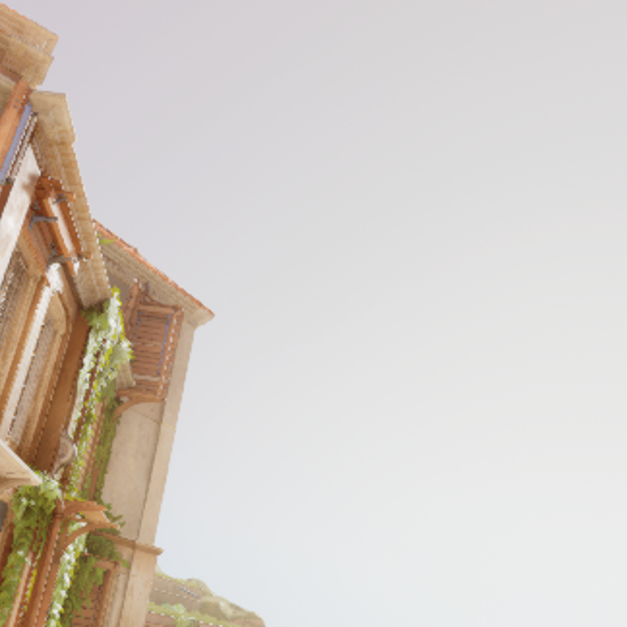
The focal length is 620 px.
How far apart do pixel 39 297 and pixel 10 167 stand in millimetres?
3556

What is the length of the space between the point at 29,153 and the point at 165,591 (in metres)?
22.9

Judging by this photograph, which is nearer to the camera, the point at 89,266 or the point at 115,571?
the point at 89,266

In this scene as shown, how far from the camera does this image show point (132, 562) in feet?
56.4

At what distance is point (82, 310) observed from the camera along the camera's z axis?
13284 mm

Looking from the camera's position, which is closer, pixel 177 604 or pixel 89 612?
pixel 89 612

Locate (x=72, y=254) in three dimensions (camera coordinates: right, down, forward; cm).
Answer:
(-450, -107, 1101)

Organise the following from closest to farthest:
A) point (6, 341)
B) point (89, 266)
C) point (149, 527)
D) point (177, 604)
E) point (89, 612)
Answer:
point (6, 341)
point (89, 266)
point (89, 612)
point (149, 527)
point (177, 604)

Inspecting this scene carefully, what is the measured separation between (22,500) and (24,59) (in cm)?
921

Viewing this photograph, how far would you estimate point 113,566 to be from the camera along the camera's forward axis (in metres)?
16.6

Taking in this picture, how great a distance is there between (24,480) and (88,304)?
16.8ft

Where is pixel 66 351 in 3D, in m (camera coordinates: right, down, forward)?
(-5.43, 0.84, 12.84)

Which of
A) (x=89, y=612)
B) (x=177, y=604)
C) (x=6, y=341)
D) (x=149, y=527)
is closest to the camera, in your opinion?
(x=6, y=341)

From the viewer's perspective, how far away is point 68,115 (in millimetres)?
9110

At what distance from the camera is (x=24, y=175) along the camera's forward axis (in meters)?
8.82

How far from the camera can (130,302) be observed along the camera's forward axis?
60.5 ft

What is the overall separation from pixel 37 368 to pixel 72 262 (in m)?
2.60

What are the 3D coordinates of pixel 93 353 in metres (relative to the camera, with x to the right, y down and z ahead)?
(-4.98, 0.91, 13.28)

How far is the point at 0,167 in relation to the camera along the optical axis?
25.1 ft

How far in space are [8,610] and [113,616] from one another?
6.73 metres

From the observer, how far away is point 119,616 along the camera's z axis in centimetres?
1649

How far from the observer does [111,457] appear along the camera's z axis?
17.7 meters

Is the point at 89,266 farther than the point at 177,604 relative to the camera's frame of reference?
No
